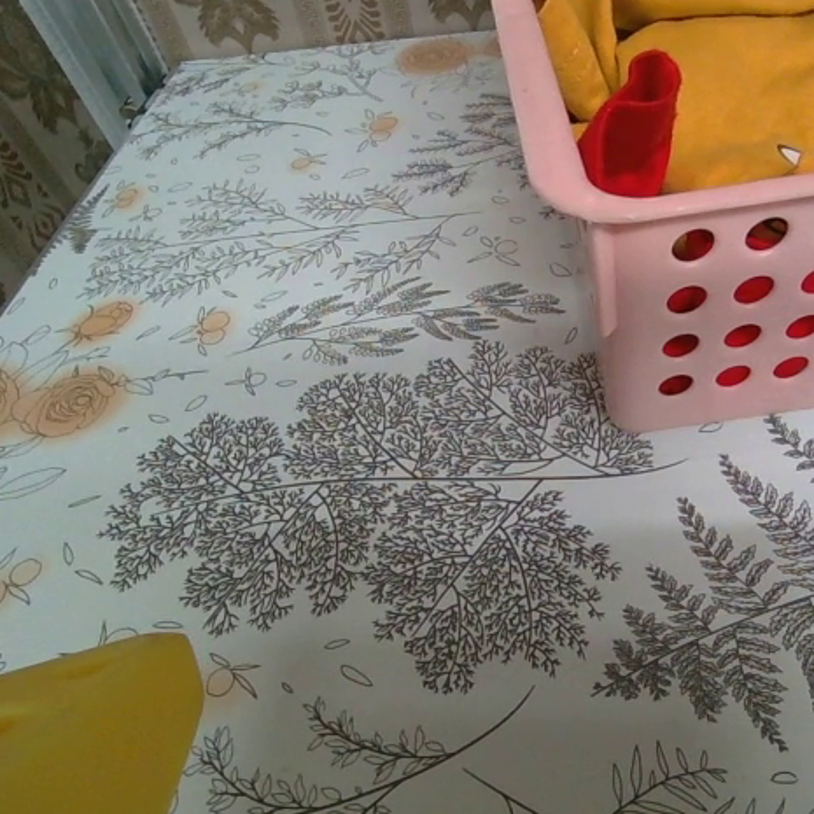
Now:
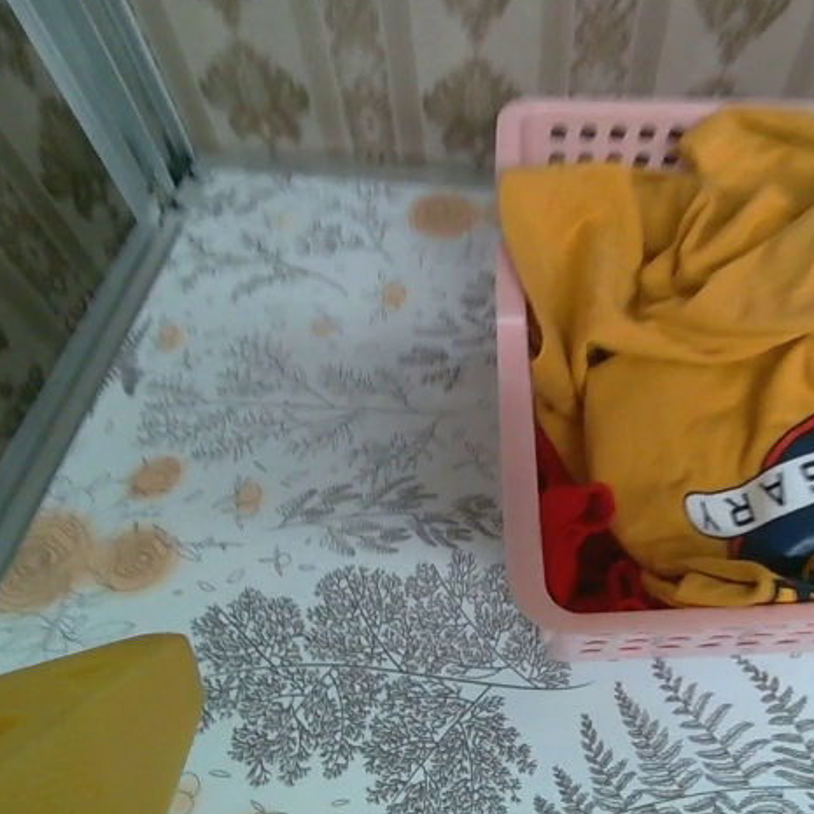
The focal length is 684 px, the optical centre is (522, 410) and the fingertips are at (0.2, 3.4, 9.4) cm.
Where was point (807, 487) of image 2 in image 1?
out of view
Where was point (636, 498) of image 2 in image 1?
[709, 156]
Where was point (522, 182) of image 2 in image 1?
out of view
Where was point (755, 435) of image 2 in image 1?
out of view
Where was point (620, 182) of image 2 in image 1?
out of view
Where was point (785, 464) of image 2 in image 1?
out of view
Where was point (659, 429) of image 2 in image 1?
[724, 84]
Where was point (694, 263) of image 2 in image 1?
out of view
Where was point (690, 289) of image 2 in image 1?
out of view
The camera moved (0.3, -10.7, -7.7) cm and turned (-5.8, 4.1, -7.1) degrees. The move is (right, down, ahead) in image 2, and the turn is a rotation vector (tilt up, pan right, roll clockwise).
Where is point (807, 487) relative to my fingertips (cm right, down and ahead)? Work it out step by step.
Match in image 1: out of view, so can't triangulate
Depth by eye ≈ 23.9 cm
Right of the camera = (x − centre x) × depth ÷ focal length = (807 − 522) × 23.9 ÷ 684 = 10.0 cm
Down from the camera = (y − centre y) × depth ÷ focal length = (487 − 410) × 23.9 ÷ 684 = 2.7 cm
From the fingertips = (right, down, depth) − fingertips = (10.0, 2.7, 23.9) − (0.2, 3.4, 9.4) = (9.8, -0.7, 14.5) cm
Would closing now pinch that exact spot? no
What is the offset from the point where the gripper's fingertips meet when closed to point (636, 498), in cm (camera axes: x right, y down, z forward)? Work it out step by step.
Match in image 1: (709, 156)
Lens distortion: small
With the camera's turn undone = (709, 156) rotated by (5.8, -4.1, 7.1) degrees = (699, 103)
Disparity in y = 103 − 498 = -395 px
Pixels from centre = 103 − 410 = -307 px
Depth = (focal length × move down − pixels from centre × move ahead) ÷ disparity = (684 × (-10.7) − (-307) × (-7.7)) ÷ (-395) = (-7318.8 − 2363.9) ÷ (-395) = -9682.7 ÷ (-395) = 24.5 cm
Right of the camera = (x − centre x) × depth ÷ focal length = (636 − 522) × 24.5 ÷ 684 = 4.1 cm
Down from the camera = (y − centre y) × depth ÷ focal length = (498 − 410) × 24.5 ÷ 684 = 3.2 cm
From the fingertips = (right, down, depth) − fingertips = (4.1, 3.2, 24.5) − (0.2, 3.4, 9.4) = (3.9, -0.2, 15.1) cm
Would closing now pinch that exact spot? no
